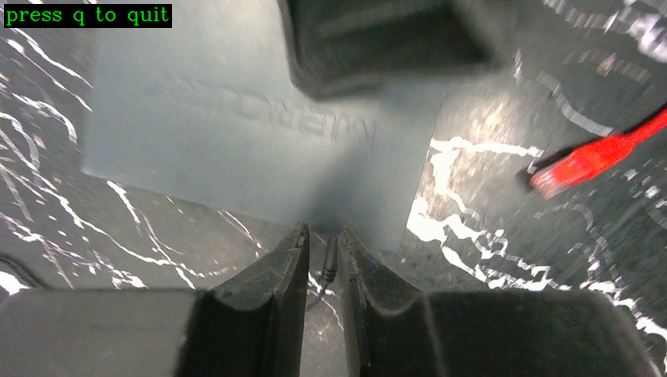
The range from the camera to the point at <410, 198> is 170 mm.
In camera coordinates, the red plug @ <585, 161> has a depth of 155 mm.
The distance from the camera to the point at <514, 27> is 157 mm.
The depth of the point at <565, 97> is 161 mm.
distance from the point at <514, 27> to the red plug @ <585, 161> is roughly 71 mm
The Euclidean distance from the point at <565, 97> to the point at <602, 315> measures 166 mm.
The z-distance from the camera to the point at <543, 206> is 170 mm.
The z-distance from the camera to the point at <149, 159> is 186 mm.
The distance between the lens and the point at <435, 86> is 156 mm.
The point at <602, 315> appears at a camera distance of 32 mm.
